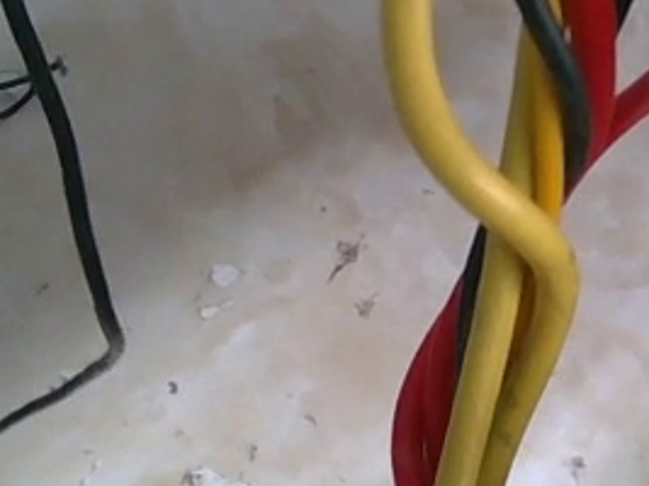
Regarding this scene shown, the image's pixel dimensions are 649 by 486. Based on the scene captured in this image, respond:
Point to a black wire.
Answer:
[59,122]

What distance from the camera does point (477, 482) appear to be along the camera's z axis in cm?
7.3

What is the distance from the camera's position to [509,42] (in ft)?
1.14

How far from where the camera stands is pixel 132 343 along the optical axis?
0.804ft

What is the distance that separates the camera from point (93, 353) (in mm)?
240

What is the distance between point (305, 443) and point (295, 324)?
1.28 inches

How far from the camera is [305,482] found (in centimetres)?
25.3

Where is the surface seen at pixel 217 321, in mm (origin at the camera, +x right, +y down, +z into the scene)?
(-27, 21, 257)

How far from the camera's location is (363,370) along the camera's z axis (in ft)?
0.89

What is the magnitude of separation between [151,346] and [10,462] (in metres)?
0.04

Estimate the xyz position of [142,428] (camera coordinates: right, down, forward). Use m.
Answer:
(-0.043, 0.045, 0.239)

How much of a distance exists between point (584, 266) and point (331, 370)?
110 millimetres

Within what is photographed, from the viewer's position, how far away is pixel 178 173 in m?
0.27

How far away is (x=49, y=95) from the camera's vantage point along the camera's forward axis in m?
0.26

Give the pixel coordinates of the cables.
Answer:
[526,120]
